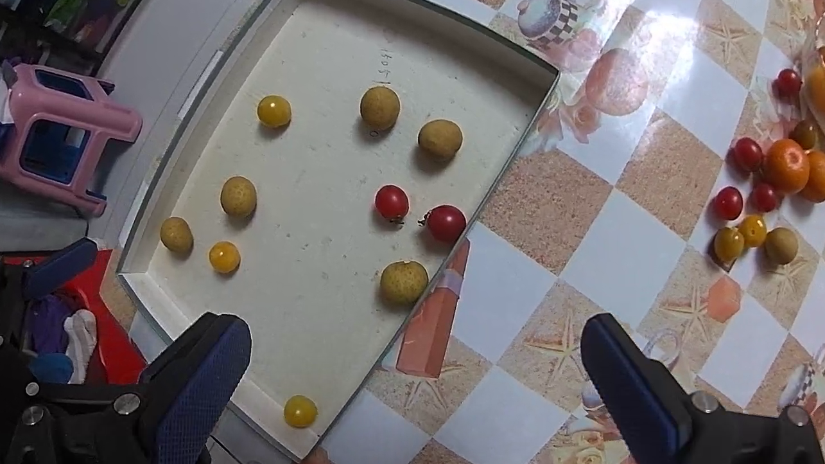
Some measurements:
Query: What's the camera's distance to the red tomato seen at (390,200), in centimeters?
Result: 22.9 centimeters
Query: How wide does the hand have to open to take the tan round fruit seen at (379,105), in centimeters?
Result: 2.4 centimeters
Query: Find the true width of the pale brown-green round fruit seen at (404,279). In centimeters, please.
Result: 2.7 centimeters
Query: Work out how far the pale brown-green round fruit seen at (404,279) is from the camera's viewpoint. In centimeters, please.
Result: 21.8 centimeters
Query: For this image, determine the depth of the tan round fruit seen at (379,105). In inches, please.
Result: 9.0 inches
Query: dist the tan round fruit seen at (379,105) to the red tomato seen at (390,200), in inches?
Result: 2.3 inches
